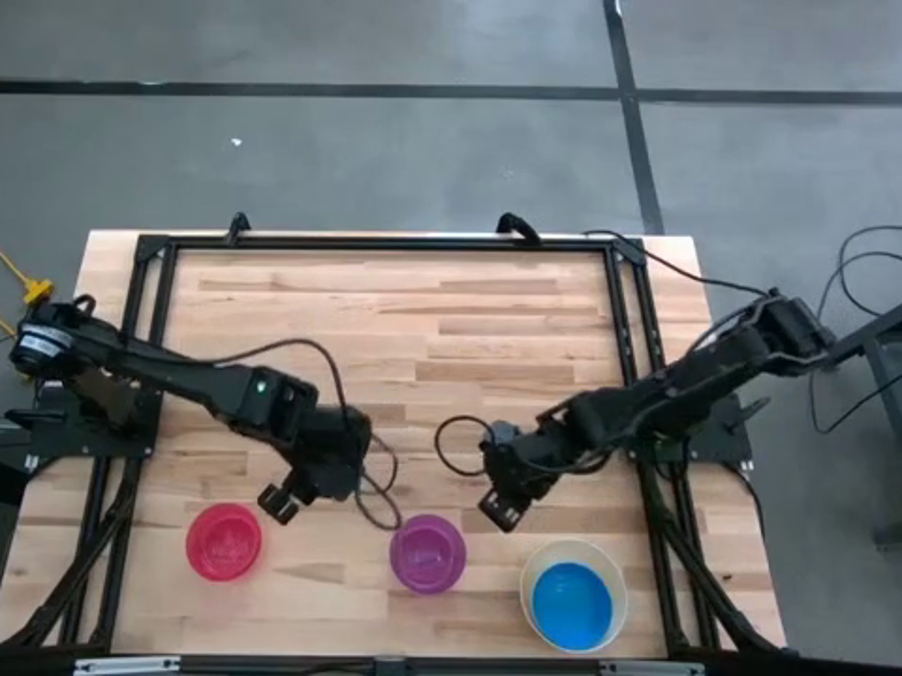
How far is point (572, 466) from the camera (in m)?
0.718
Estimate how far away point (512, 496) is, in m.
0.813
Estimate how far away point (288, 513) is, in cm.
76.3
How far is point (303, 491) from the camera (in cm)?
78.3
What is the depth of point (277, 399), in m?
0.669
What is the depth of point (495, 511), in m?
0.795
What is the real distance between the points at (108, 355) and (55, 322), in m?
0.098
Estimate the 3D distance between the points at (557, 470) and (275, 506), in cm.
36.7
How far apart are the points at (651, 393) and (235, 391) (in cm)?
47.2
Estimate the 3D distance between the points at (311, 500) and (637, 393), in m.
0.430
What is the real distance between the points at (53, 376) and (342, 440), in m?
0.327
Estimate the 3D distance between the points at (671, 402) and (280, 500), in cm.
48.6
